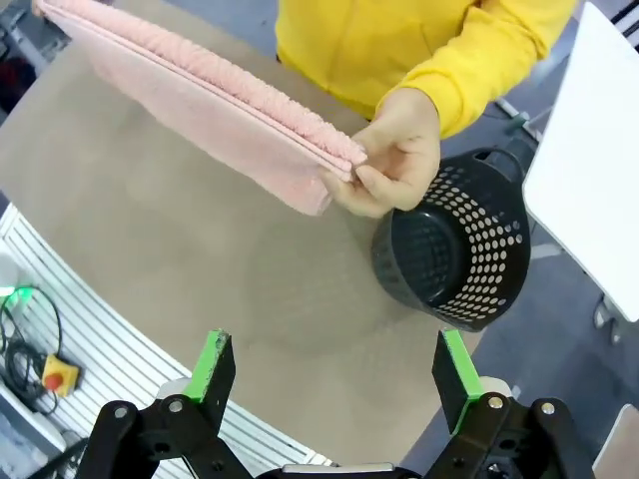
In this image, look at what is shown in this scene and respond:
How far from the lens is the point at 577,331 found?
5.467 feet

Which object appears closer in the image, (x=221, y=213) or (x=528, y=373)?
(x=221, y=213)

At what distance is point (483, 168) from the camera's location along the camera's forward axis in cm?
50.5

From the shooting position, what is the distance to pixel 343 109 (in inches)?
27.84

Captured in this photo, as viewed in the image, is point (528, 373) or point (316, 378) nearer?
point (316, 378)

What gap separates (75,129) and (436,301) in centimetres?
83.9

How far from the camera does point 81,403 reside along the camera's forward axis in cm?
68.4

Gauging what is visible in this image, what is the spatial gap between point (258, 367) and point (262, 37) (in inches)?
66.35

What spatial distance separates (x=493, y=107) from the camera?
181.6 centimetres

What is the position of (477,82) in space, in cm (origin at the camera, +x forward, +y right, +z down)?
(36.1, 18.1, -19.0)

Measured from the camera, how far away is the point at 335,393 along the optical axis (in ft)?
2.069

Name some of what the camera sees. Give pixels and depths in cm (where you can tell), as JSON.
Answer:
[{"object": "basket", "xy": [459, 254], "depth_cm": 68.0}, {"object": "towel", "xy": [201, 90]}]

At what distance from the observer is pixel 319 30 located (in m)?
0.556

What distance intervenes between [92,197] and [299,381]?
21.32 inches

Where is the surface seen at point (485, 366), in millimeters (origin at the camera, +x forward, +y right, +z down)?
(1576, 802, 586)

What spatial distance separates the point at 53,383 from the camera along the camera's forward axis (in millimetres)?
593

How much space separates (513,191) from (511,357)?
1432 mm

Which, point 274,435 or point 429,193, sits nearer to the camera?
point 429,193
